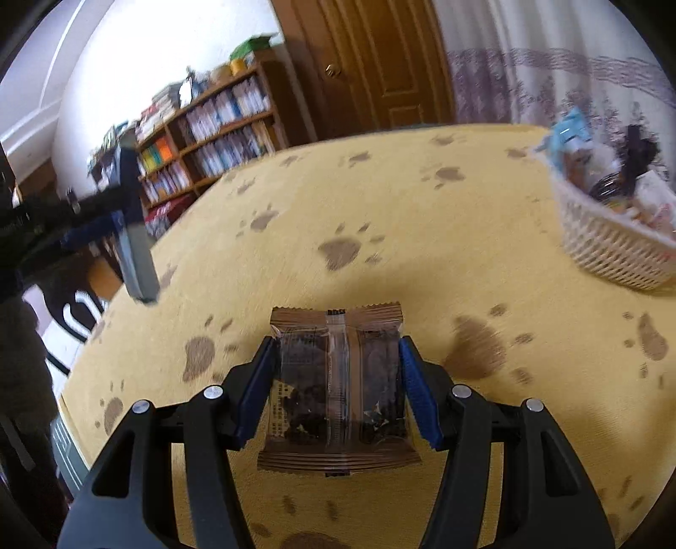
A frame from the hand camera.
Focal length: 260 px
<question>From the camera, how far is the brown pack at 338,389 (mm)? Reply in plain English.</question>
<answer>The range from the camera to the brown pack at 338,389 is 95 millimeters.</answer>
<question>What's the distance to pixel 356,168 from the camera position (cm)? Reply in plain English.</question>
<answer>Pixel 356,168 is at a depth of 37.3 centimeters.</answer>
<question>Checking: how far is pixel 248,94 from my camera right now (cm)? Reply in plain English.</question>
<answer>Measured from the camera, pixel 248,94 is 107.6 centimeters away.</answer>
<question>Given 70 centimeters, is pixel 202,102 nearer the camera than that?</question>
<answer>no</answer>
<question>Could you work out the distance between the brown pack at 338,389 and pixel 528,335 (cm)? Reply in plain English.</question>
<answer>The segment joining the brown pack at 338,389 and pixel 528,335 has a length of 12.8 centimeters.</answer>
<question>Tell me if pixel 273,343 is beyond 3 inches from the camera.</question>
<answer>yes</answer>
